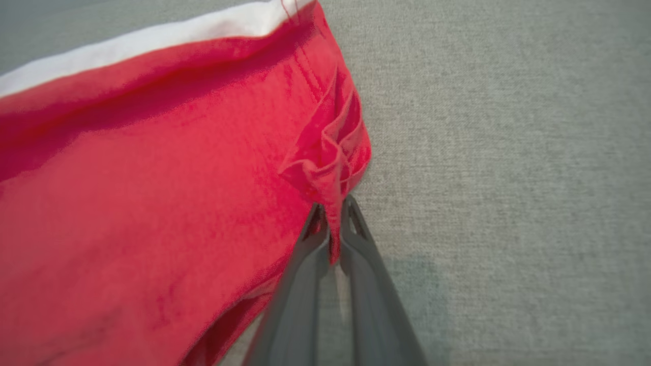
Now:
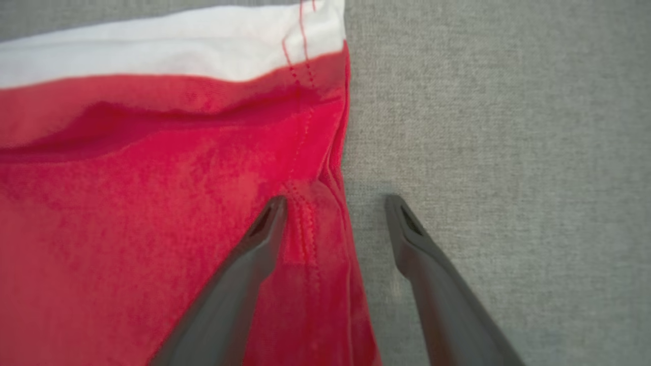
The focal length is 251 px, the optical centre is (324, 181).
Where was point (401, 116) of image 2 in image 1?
[511, 219]
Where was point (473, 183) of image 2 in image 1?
[600, 293]
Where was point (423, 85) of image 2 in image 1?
[528, 188]
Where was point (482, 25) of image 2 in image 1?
[576, 128]
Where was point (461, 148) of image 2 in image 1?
[581, 254]
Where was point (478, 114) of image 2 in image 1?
[592, 217]
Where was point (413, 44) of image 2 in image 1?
[511, 148]
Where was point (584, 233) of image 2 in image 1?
out of view
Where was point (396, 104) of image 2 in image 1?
[504, 207]
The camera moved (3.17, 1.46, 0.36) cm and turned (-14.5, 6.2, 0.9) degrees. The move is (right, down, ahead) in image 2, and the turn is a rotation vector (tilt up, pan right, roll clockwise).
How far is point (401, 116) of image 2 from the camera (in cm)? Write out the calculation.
In image 1: (511, 219)
Lens distortion: small
With the camera's turn undone = (511, 219) rotated by (14.5, -6.2, -0.9) degrees = (471, 152)
Disparity in x = 471 - 401 = 70 px
Pixels from centre = 471 - 324 = 147 px
Depth = (focal length × move right - pixels from centre × move ahead) / disparity = (251 × 3.17 - 147 × 0.36) / 70 = (795.67 - 52.92) / 70 = 742.75 / 70 = 10.6 cm
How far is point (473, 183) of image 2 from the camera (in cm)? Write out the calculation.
In image 1: (600, 293)
Lens distortion: too large to triangulate
Estimated depth ≈ 10.0 cm
